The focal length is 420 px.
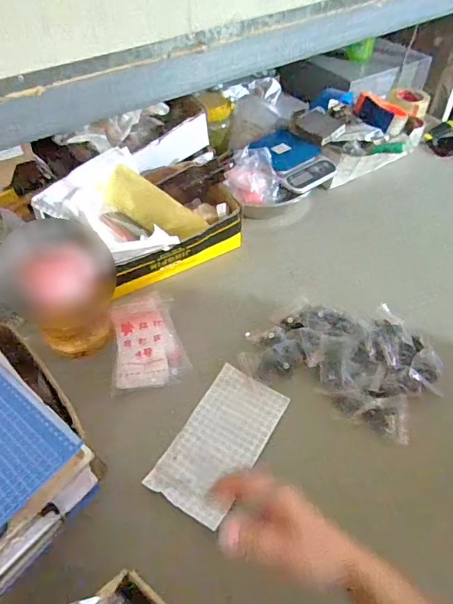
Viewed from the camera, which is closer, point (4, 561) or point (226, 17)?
point (4, 561)

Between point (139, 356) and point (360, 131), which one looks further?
point (360, 131)

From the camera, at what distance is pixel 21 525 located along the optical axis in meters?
0.452

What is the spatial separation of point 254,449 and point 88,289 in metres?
0.360

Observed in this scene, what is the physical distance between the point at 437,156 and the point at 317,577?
1.277 metres

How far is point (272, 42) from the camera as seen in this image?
3.192ft

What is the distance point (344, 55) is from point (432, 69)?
31.8 centimetres

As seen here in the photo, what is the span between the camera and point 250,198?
945 mm

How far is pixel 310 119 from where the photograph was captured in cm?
107.1

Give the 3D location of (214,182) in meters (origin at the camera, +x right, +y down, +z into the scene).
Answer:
(-0.026, -0.256, 0.896)

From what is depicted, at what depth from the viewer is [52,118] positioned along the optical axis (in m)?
0.885

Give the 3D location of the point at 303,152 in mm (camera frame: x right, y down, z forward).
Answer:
(186, -363, 1011)

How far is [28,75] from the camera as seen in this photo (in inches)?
27.52

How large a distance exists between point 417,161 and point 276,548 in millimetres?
1278

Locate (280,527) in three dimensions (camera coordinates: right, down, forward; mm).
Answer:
(47, 195, 361)

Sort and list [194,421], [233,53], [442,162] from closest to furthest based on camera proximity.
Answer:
[194,421], [233,53], [442,162]

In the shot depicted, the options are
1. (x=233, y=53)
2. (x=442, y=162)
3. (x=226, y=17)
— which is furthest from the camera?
(x=442, y=162)

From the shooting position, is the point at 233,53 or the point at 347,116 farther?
the point at 347,116

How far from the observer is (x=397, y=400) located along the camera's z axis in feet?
2.158

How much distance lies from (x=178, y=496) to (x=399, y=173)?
1193 millimetres

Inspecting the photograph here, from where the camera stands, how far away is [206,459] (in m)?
0.626

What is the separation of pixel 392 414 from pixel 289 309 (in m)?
0.255

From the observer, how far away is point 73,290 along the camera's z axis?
65.1 cm
